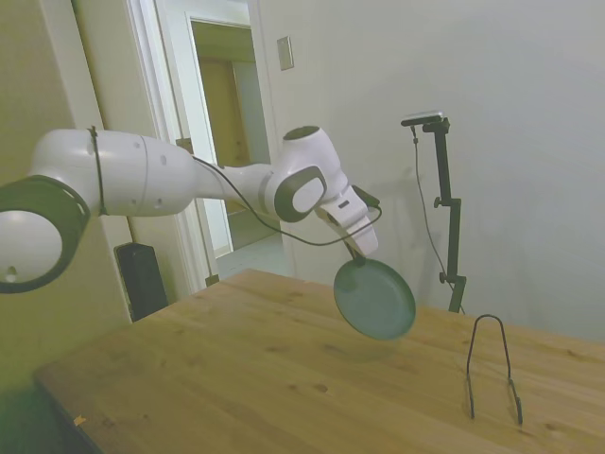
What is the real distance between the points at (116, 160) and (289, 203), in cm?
27.0
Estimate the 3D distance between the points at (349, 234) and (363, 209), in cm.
5.2
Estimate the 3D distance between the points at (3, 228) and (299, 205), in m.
0.397
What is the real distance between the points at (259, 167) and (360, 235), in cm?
22.6
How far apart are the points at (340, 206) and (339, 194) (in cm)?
2.4
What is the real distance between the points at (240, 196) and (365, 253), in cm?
25.9
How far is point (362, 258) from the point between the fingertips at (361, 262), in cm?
2.0
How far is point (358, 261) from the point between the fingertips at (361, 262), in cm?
2.1
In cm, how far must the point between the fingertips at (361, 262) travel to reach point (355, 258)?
3.4
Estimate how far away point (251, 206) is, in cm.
69.1
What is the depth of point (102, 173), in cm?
43.2
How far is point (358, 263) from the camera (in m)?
0.837
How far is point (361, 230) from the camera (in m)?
0.689
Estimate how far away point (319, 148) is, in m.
0.646
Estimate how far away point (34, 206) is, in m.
0.355
